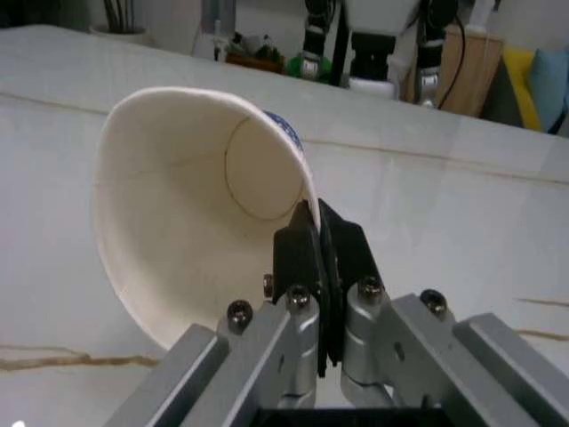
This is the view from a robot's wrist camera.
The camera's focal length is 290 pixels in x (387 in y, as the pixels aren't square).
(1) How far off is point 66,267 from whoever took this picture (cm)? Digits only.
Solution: 22.2
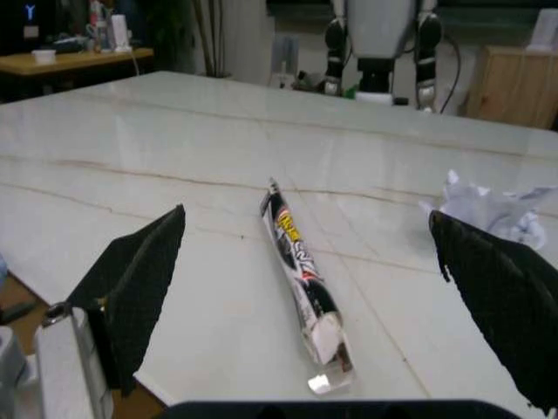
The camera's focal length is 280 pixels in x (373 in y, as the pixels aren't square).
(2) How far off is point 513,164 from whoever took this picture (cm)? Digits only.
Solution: 50.3
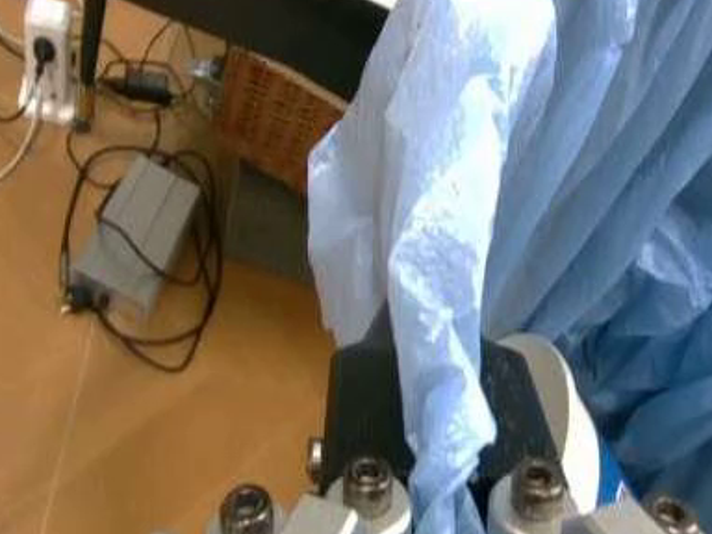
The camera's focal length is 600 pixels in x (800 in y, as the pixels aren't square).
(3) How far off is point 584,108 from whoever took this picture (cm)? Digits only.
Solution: 15.2
